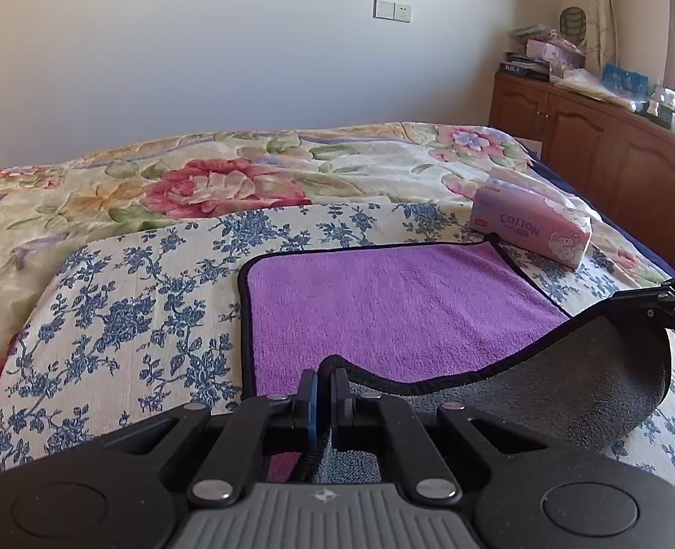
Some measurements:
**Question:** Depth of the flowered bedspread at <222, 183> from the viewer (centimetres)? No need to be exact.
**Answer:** around 60 cm

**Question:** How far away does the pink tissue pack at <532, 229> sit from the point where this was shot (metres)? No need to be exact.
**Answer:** around 0.41 m

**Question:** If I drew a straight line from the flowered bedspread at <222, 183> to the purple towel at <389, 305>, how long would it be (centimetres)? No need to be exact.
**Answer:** around 41 cm

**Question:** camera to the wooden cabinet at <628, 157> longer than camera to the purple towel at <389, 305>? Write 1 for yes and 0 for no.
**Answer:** 1

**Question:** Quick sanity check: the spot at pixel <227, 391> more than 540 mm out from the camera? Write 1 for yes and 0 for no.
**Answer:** 0

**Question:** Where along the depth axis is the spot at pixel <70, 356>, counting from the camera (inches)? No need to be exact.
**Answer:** around 9 in

